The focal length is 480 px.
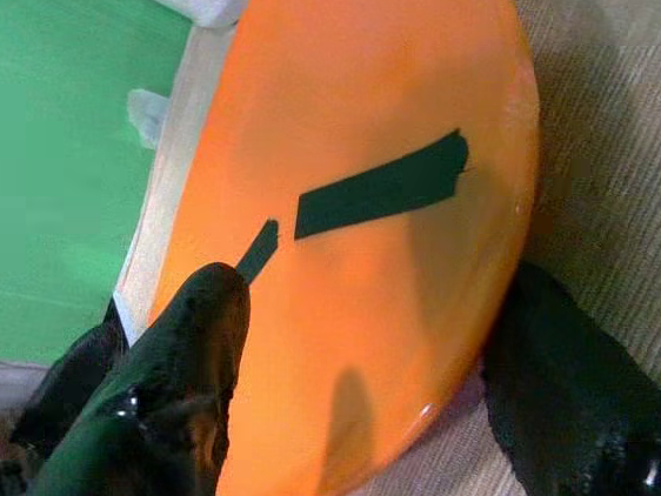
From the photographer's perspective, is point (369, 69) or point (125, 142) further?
point (125, 142)

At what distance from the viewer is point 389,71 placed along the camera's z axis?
0.14 metres

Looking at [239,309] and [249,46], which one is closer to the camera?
[239,309]

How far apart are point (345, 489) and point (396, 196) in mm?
72

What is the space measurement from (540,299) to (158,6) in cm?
38.1

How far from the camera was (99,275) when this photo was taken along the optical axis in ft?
1.54

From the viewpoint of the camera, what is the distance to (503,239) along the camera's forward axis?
0.09 meters

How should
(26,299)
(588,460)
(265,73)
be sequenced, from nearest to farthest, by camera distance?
(588,460), (265,73), (26,299)

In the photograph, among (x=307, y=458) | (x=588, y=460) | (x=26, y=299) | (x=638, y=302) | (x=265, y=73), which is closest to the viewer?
(x=588, y=460)

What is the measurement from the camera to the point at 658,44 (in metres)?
0.09

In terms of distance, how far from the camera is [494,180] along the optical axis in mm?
93

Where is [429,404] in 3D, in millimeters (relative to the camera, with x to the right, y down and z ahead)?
(19, 31, 94)

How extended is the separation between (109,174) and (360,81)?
0.34m

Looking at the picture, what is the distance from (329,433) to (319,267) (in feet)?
0.16

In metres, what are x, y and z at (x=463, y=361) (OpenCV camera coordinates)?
(0.024, 0.021, 0.086)

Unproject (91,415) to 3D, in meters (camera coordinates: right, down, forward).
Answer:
(-0.031, 0.022, 0.062)

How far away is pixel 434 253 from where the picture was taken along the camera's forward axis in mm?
103

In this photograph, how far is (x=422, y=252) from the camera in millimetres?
107

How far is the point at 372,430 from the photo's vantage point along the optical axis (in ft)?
0.35

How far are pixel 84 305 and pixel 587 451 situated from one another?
1.664ft

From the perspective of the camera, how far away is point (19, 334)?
0.47 metres

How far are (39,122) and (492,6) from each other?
0.39 meters
